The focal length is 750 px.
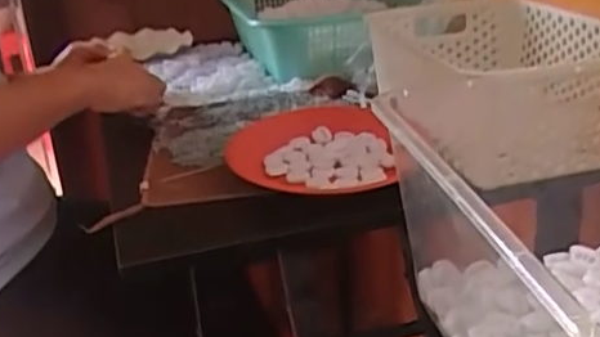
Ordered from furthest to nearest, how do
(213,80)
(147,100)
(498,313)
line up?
1. (213,80)
2. (147,100)
3. (498,313)

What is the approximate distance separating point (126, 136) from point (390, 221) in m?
0.340

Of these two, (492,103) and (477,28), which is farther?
(477,28)

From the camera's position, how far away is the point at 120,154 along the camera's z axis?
2.863ft

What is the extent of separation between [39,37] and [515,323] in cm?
104.3

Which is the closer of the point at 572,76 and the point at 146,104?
the point at 572,76

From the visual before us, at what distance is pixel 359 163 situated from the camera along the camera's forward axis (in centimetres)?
71.4

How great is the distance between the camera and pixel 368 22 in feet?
2.847

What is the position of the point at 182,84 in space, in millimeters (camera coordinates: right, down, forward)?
(-162, -116, 1031)

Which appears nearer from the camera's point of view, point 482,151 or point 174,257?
point 174,257

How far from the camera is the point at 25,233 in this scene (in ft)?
2.941

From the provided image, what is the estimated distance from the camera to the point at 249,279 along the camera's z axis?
1.515 metres

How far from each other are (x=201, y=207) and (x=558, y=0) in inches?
21.11

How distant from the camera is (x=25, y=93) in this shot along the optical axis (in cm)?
75.5

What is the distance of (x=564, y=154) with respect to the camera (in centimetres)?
68.7

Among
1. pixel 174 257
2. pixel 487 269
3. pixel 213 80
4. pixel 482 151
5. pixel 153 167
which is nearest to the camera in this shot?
pixel 487 269

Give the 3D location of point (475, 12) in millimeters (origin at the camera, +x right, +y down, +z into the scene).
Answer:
(222, -197, 937)

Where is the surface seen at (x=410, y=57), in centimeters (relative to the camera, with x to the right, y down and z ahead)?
(13.4, -13.6, 91.0)

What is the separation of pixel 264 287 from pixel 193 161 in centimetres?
82.6

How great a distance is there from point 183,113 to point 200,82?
118mm

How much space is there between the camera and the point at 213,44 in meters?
1.163

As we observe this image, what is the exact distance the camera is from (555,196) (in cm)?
68.3

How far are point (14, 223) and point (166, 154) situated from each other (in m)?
0.237
